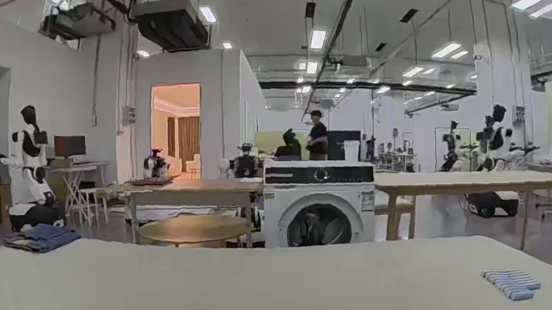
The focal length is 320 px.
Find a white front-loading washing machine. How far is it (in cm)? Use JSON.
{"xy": [317, 203], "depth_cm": 166.0}
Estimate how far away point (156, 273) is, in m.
0.885
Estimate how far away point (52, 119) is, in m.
4.663
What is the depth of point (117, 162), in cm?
572.2
